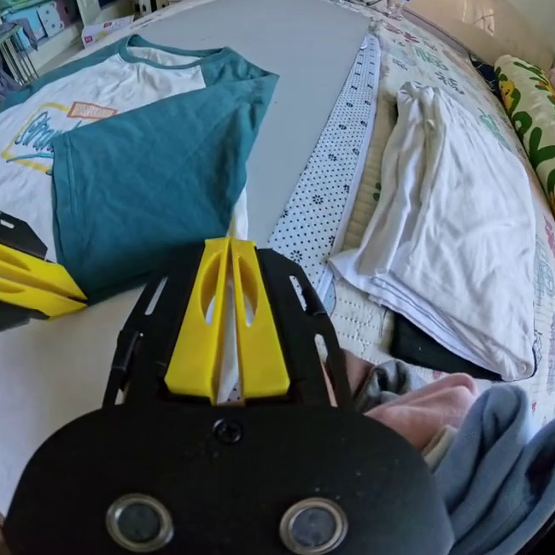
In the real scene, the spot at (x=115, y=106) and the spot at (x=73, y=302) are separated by 32.7 cm, point to point.
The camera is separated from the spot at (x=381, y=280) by 26.6 cm.
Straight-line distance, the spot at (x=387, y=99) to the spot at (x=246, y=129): 35.7 cm.
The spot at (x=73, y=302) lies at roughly 16.8 cm from the camera.
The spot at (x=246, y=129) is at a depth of 29.4 cm.
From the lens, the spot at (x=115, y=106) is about 26.8 cm away.
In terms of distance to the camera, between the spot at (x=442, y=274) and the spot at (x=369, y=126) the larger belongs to the spot at (x=369, y=126).
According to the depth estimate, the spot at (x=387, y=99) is 41.4 cm from the camera.
